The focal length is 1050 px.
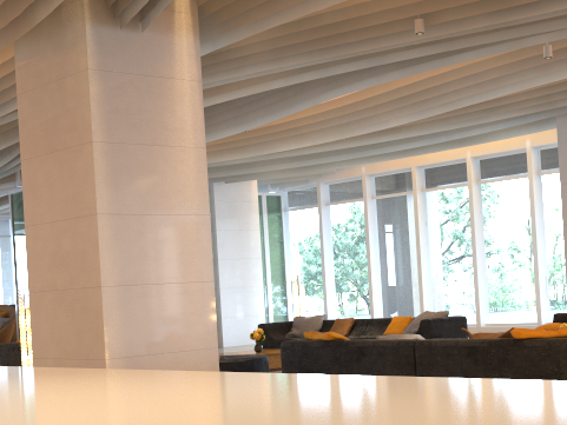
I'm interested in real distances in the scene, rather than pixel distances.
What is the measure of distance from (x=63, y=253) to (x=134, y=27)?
212cm

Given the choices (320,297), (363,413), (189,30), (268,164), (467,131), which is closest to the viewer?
(363,413)

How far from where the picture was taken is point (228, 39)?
1011 centimetres

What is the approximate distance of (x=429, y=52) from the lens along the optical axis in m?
11.1

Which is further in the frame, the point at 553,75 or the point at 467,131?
the point at 467,131

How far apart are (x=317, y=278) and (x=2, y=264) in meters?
8.79

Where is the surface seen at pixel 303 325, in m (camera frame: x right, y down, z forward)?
(0.34, 1.92, 17.60)

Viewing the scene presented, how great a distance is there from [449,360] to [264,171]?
1165cm

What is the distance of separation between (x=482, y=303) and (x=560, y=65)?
8.29 metres

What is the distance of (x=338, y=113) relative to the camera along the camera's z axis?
16158mm

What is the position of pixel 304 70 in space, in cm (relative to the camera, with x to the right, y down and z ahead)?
(24, -161, 1203)

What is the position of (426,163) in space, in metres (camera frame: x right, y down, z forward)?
(2.87, -0.98, 21.24)

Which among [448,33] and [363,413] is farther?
[448,33]

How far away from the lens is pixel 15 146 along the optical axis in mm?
16289

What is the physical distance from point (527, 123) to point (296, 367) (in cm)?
822

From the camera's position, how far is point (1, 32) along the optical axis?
9.69 m

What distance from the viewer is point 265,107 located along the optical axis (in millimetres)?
14646

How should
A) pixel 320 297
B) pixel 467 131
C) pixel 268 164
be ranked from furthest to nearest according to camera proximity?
pixel 320 297, pixel 268 164, pixel 467 131

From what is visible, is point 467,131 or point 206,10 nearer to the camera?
point 206,10

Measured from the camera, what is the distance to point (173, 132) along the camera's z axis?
9608mm

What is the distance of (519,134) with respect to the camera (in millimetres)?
17937

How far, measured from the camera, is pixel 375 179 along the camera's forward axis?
887 inches

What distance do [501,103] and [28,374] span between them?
15.1m
